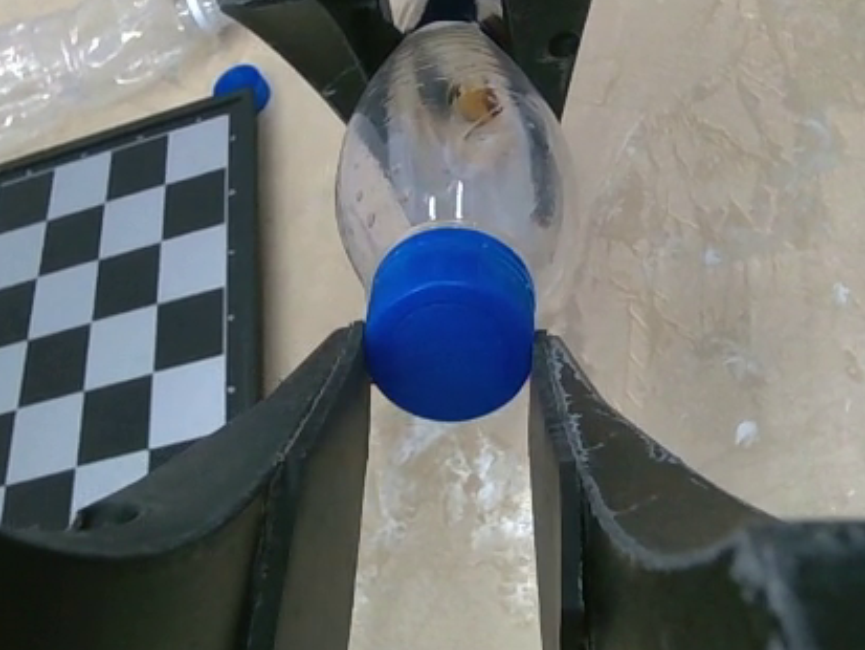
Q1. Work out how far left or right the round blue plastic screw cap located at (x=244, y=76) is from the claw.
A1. 131 mm to the left

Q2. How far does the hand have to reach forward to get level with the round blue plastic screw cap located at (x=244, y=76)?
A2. 290 mm

